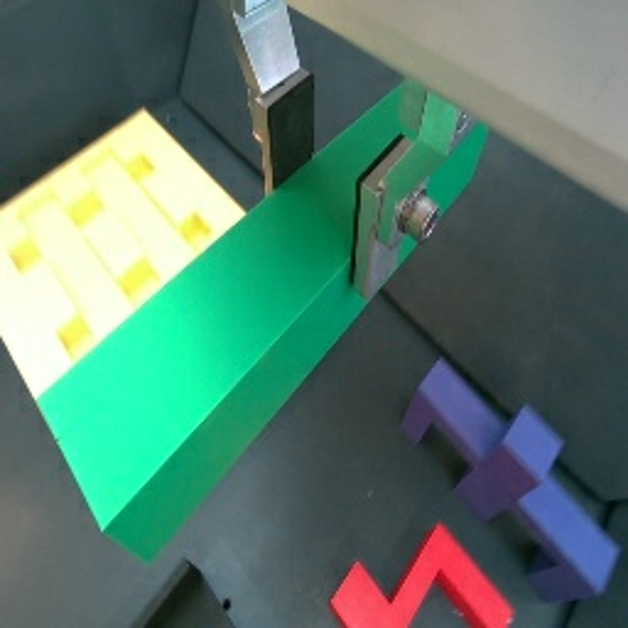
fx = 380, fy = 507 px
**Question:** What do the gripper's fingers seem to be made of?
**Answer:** They seem to be mostly made of metal.

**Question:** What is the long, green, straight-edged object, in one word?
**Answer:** Block

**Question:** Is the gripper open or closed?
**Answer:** Closed on an object

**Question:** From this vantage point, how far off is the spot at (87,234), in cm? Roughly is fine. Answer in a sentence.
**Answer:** It's 39 cm away.

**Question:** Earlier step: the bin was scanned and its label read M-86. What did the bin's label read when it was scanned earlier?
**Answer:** The bin's label read M-86.

